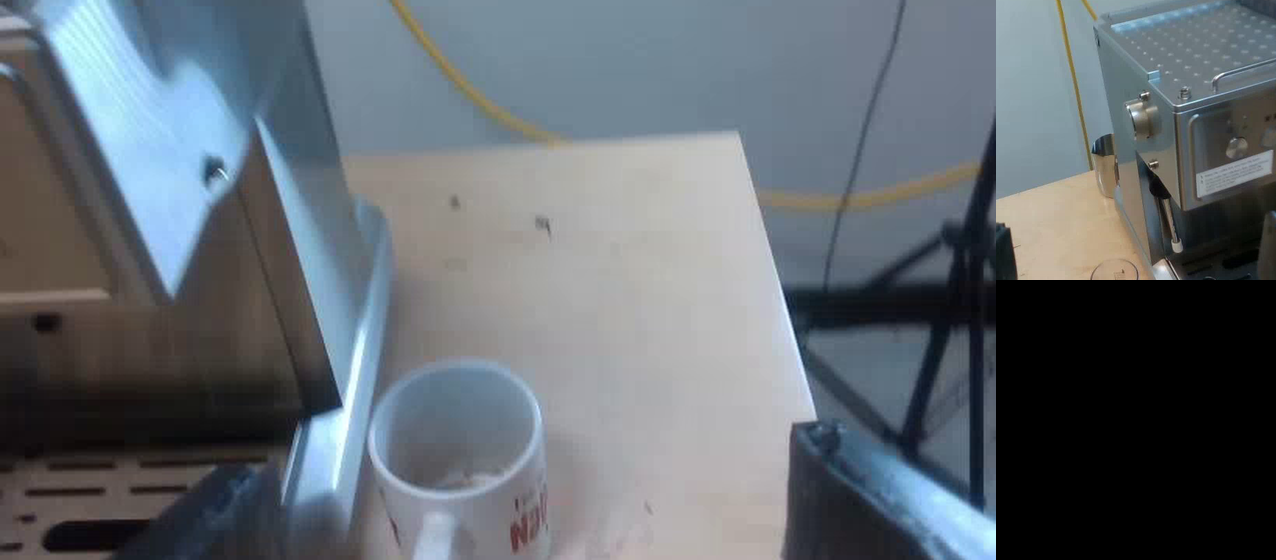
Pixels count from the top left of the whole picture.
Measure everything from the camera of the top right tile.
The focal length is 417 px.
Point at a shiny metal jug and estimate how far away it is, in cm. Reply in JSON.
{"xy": [1104, 165], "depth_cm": 71.4}
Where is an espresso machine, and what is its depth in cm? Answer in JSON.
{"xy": [1230, 117], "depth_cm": 31.2}
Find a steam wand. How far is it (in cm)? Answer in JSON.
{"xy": [1168, 214], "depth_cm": 48.3}
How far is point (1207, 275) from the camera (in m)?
0.503
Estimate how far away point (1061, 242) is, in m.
0.665
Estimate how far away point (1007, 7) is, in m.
0.961
